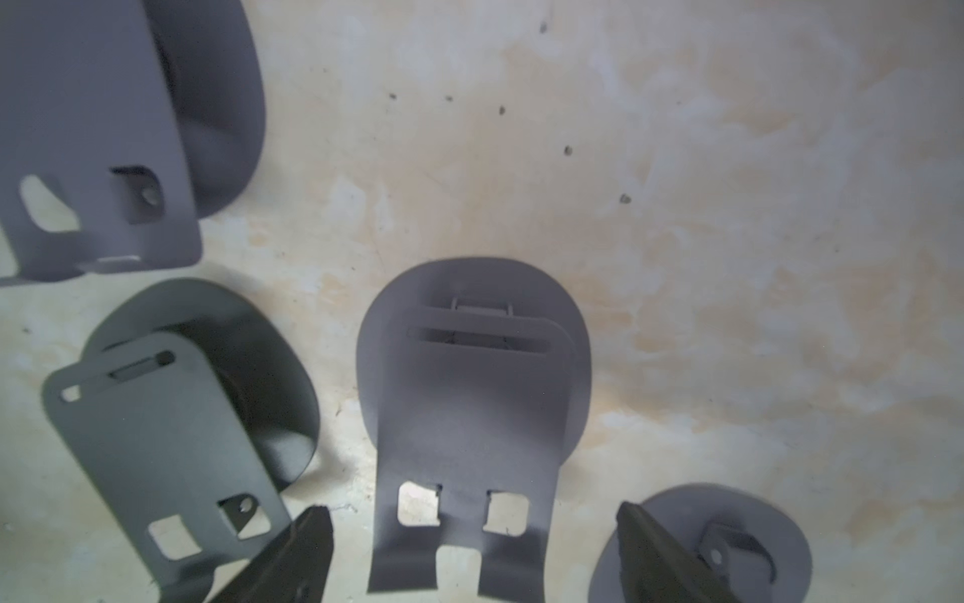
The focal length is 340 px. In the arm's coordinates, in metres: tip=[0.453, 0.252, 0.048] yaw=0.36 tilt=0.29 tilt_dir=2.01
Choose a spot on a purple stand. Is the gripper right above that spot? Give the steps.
Purple stand: pixel (468, 391)
Spot straight below the gripper: (478, 478)
Offset right in the picture ≈ -0.003 m
Offset up in the picture ≈ 0.028 m
Picture right, in the arm's axes = (cos(yaw), sin(yaw)) = (cos(0.36), sin(0.36)) = (0.936, 0.352)
Picture up, in the arm's axes = (-sin(yaw), cos(yaw)) = (-0.352, 0.936)
Move = offset right · picture right + offset up · picture up = -0.003 · (0.936, 0.352) + 0.028 · (-0.352, 0.936) = (-0.013, 0.025) m
New position = tip + move = (0.453, 0.252) + (-0.013, 0.025) = (0.440, 0.277) m
Distance to move = √((-0.013)² + 0.025²) = 0.028 m
Lined up (within 0.02 m)? 0.028 ≥ 0.02, so no
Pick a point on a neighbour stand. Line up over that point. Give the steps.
Neighbour stand: pixel (172, 444)
Spot straight below the gripper: (478, 478)
Offset right in the picture ≈ -0.098 m
Offset up in the picture ≈ 0.011 m
Picture right, in the arm's axes = (cos(yaw), sin(yaw)) = (cos(0.36), sin(0.36)) = (0.936, 0.352)
Picture up, in the arm's axes = (-sin(yaw), cos(yaw)) = (-0.352, 0.936)
Move = offset right · picture right + offset up · picture up = -0.098 · (0.936, 0.352) + 0.011 · (-0.352, 0.936) = (-0.096, -0.024) m
New position = tip + move = (0.453, 0.252) + (-0.096, -0.024) = (0.357, 0.228) m
Distance to move = √((-0.096)² + (-0.024)²) = 0.099 m
Lined up to begin with (within 0.02 m)? 0.099 ≥ 0.02, so no
